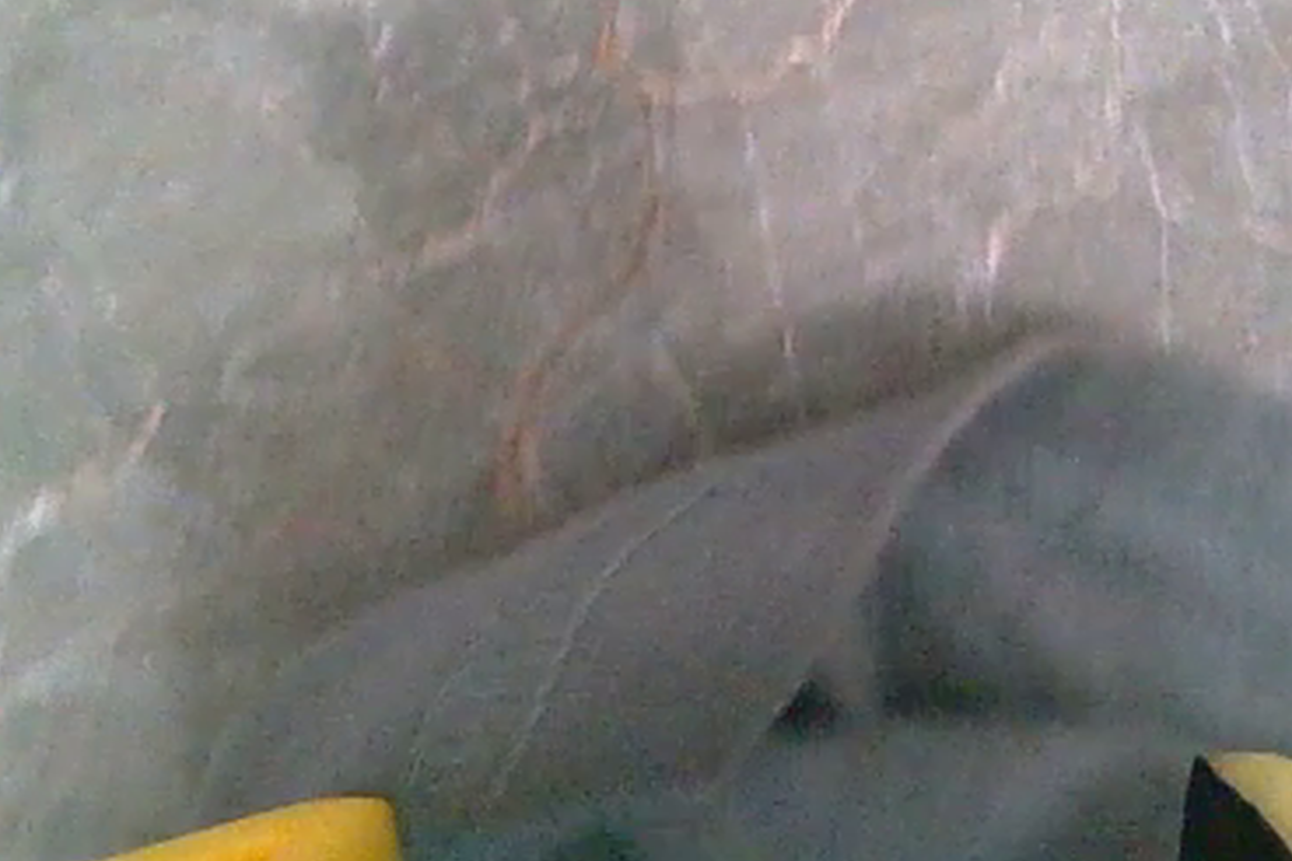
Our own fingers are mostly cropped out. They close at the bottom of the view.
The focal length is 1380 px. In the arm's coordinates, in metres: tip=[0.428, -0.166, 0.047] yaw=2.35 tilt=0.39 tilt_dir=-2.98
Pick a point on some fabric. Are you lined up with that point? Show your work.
Fabric: at (782, 771)
Where the gripper would land: (744, 734)
Offset right in the image ≈ 0.003 m
Offset up in the image ≈ -0.004 m
Image right, in the arm's axes = (cos(yaw), sin(yaw)) = (cos(2.35), sin(2.35)) = (-0.703, 0.711)
Image up, in the arm's axes = (-sin(yaw), cos(yaw)) = (-0.711, -0.703)
Move = offset right · image right + offset up · image up = 0.003 · (-0.703, 0.711) + (-0.004) · (-0.711, -0.703) = (0.001, 0.005) m
Goal = tip + move = (0.428, -0.166) + (0.001, 0.005) = (0.429, -0.161) m
Distance to move = √(0.001² + 0.005²) = 0.005 m
Lined up (within 0.02 m)? 0.005 < 0.02, so yes
